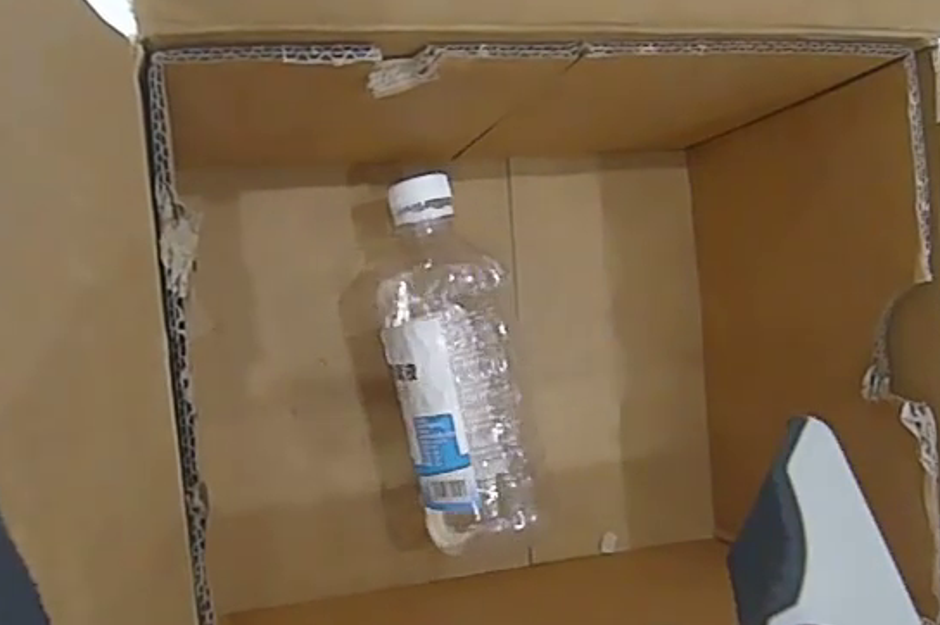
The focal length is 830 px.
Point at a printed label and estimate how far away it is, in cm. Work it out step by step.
Pixel: (419, 347)
Endpoints: (418, 318), (440, 510)
Apparent size = sqrt((440 - 418)^2 + (510 - 318)^2) = 193 px
True size: about 9.0 cm
Depth = focal length * true size / apparent size = 830 * 9.0 / 193 = 38.7 cm
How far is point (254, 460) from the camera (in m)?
0.41
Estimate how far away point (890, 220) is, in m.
0.34
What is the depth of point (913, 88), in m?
0.32
